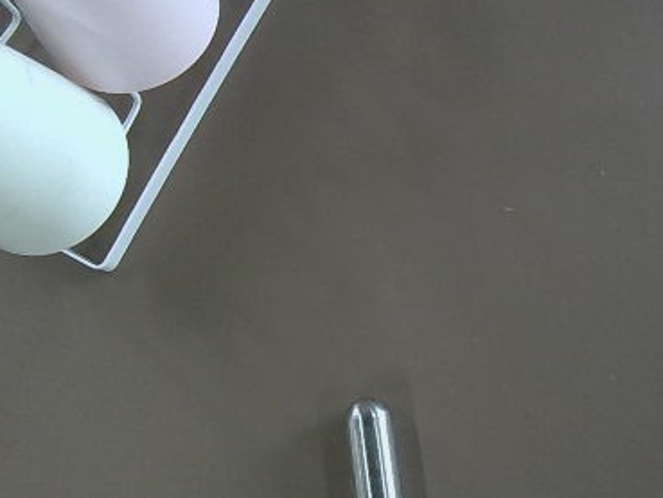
Tell me how far into the scene point <248, 141> sits, measured from the camera. Answer in cm. A rough figure will do. Answer in JSON. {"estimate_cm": 44}
Tell me how far into the scene point <658, 220> sits, measured from the camera. Answer in cm. A rough figure will do. Answer in JSON. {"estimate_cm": 41}
Tell me how far into the scene point <649, 249> sits, measured from the camera. Answer in cm. A rough figure will do. Answer in JSON. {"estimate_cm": 41}
Tell me how far into the scene point <333, 304> sits, measured from the camera. Answer in cm. A rough figure will do. Answer in JSON. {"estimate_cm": 42}
